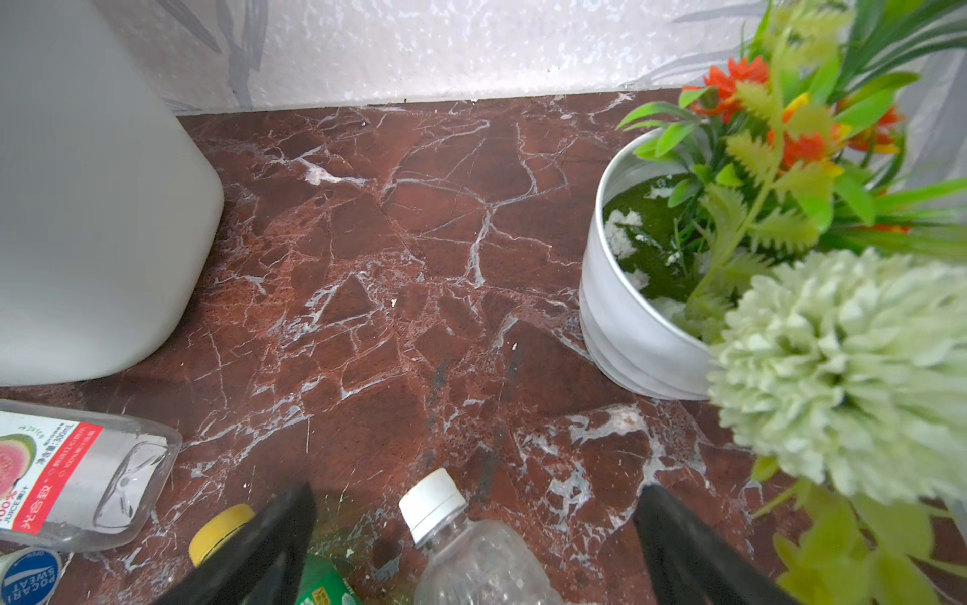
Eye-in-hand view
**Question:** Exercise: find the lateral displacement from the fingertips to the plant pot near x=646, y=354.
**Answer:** 82 millimeters to the right

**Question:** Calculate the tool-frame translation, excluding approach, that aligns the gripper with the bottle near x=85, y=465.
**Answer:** 212 millimeters to the left and 71 millimeters down

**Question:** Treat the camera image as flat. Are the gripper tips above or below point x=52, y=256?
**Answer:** below

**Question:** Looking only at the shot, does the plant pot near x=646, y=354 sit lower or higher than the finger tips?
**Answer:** higher

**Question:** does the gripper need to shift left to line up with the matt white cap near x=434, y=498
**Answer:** yes

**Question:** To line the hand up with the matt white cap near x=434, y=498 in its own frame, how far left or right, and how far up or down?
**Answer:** 17 millimeters to the left and 74 millimeters down

